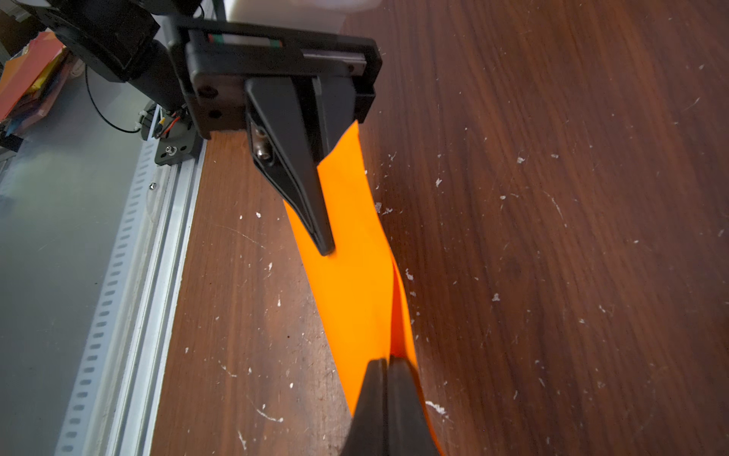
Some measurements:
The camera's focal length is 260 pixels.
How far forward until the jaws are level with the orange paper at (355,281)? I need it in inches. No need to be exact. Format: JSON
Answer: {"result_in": 1}
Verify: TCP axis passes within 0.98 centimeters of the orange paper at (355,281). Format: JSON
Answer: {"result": false}
